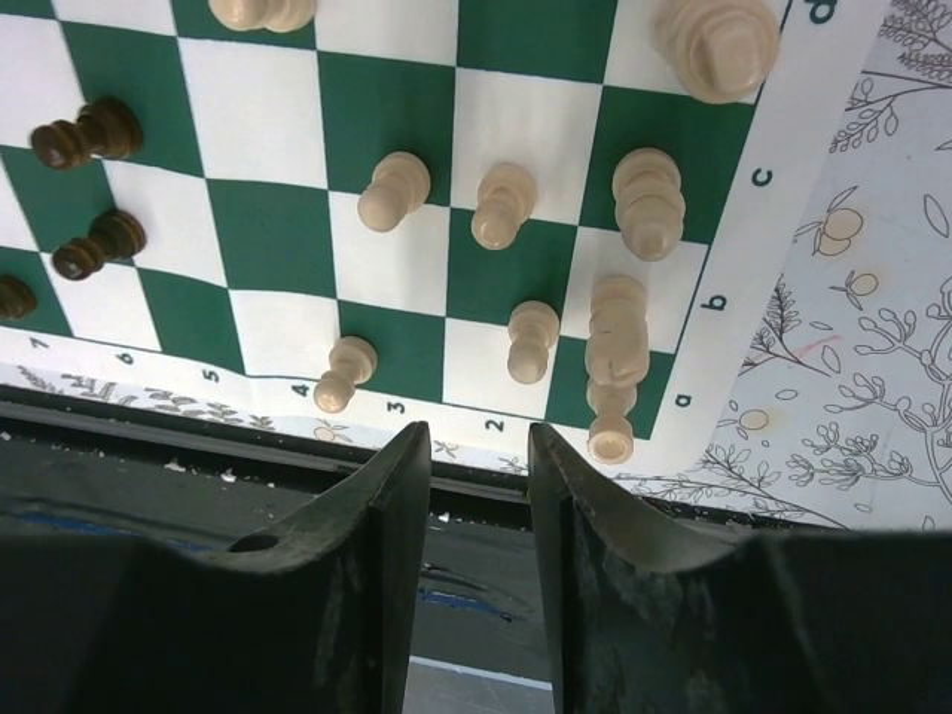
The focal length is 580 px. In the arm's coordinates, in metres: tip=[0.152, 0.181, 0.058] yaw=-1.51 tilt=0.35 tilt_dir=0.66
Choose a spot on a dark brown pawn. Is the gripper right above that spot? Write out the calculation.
Dark brown pawn: at (107, 130)
Going straight down, the gripper lands at: (508, 338)
Offset right in the picture ~ -0.112 m
Offset up in the picture ~ 0.065 m
Picture right, in the arm's axes = (cos(yaw), sin(yaw)) = (cos(-1.51), sin(-1.51)) = (0.061, -0.998)
Picture up, in the arm's axes = (-sin(yaw), cos(yaw)) = (0.998, 0.061)
Move = offset right * picture right + offset up * picture up = -0.112 * (0.061, -0.998) + 0.065 * (0.998, 0.061) = (0.058, 0.116) m
Goal = tip + move = (0.152, 0.181) + (0.058, 0.116) = (0.210, 0.297) m
Length of the move = sqrt(0.058**2 + 0.116**2) = 0.130 m
Lined up (within 0.02 m)? 0.130 >= 0.02, so no
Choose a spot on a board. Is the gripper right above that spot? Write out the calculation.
Board: at (269, 127)
Going straight down, the gripper lands at: (508, 338)
Offset right in the picture ~ -0.068 m
Offset up in the picture ~ 0.064 m
Picture right, in the arm's axes = (cos(yaw), sin(yaw)) = (cos(-1.51), sin(-1.51)) = (0.061, -0.998)
Picture up, in the arm's axes = (-sin(yaw), cos(yaw)) = (0.998, 0.061)
Move = offset right * picture right + offset up * picture up = -0.068 * (0.061, -0.998) + 0.064 * (0.998, 0.061) = (0.060, 0.072) m
Goal = tip + move = (0.152, 0.181) + (0.060, 0.072) = (0.212, 0.253) m
Length of the move = sqrt(0.060**2 + 0.072**2) = 0.094 m
Lined up (within 0.02 m)? 0.094 >= 0.02, so no
